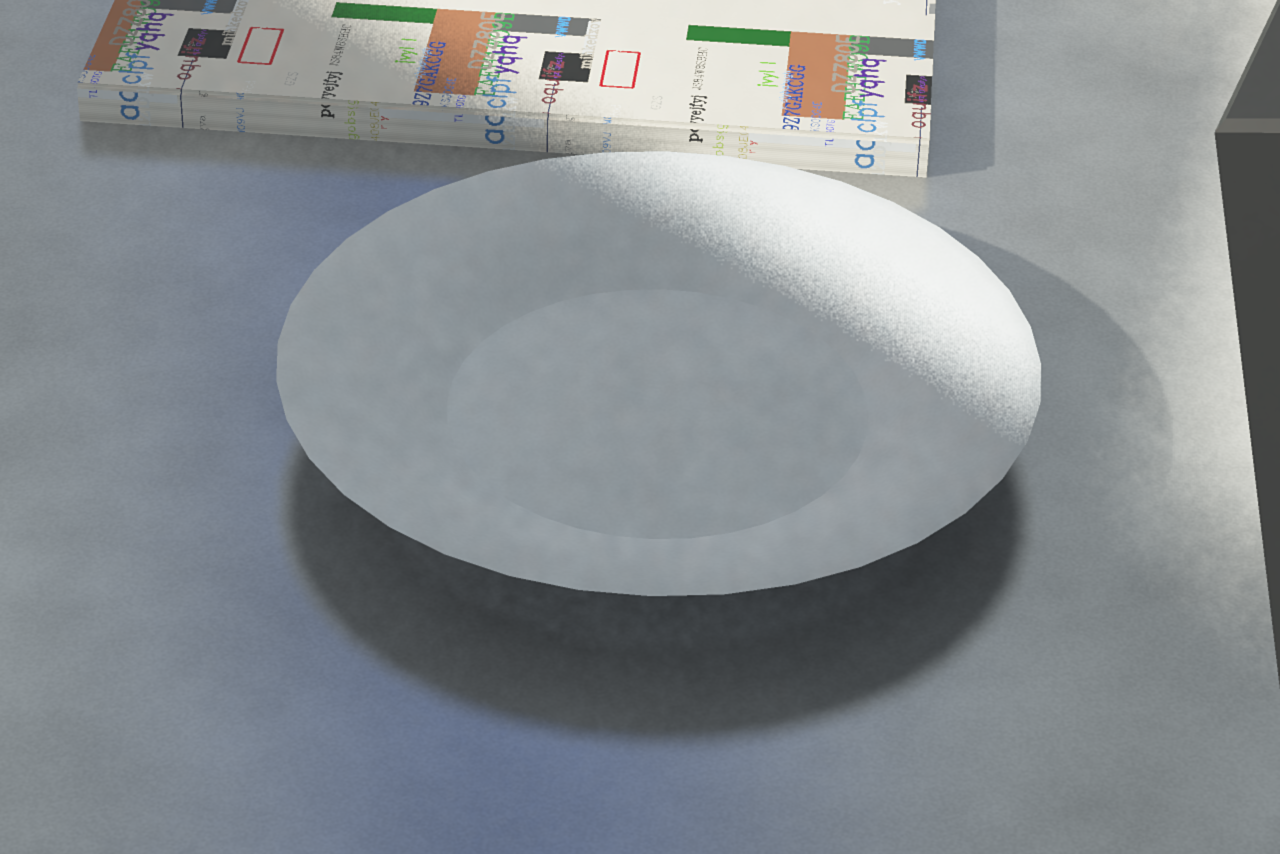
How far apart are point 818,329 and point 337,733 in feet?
0.485

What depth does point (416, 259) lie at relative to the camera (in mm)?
671

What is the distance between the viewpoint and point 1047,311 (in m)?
0.684

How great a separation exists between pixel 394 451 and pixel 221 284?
0.083 metres

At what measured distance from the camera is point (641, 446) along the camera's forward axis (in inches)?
25.11

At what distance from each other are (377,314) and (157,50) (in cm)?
12.1

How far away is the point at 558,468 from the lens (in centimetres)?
63.2

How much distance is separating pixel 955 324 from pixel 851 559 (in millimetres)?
83

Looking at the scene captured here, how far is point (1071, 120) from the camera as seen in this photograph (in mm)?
745

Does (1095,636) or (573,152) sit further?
(573,152)

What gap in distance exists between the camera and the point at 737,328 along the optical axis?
67.0 cm

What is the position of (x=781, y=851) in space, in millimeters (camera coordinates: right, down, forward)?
(24, 71, 555)

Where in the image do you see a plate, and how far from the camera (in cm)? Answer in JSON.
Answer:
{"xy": [658, 373], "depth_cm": 65.7}

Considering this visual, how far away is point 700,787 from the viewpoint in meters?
0.567

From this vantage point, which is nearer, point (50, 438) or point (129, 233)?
point (50, 438)

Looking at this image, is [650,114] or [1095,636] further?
[650,114]

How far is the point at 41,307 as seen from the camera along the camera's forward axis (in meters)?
0.678

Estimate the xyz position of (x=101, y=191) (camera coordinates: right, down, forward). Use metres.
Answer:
(-0.116, -0.051, 0.714)
